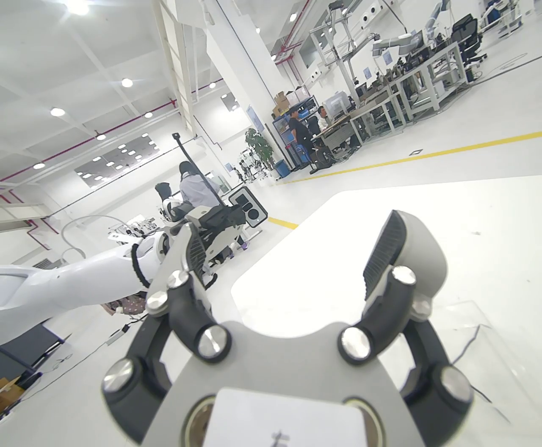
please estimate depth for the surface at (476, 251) Depth: 0.29 m.
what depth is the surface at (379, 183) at 2.24 m, roughly.
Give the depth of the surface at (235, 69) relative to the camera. It's about 4.02 m away.
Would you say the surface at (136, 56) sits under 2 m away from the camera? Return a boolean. false
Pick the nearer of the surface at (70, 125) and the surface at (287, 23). The closer one is the surface at (70, 125).
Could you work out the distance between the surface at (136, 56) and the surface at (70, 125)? Somewhere around 2.46 m.
